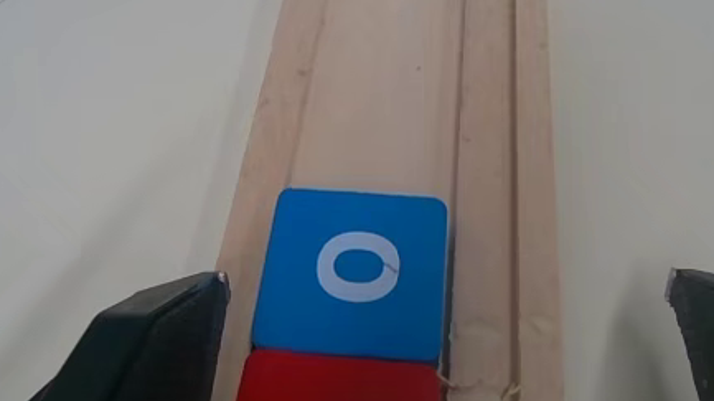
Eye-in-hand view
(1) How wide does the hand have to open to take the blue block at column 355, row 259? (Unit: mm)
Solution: That'd be about 27 mm.
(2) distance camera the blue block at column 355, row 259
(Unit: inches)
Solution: The camera is 3.9 in from the blue block at column 355, row 259.
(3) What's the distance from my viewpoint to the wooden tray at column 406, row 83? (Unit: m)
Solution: The wooden tray at column 406, row 83 sits about 0.127 m away.
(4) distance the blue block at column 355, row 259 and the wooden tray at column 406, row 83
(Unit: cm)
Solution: Roughly 4.4 cm.
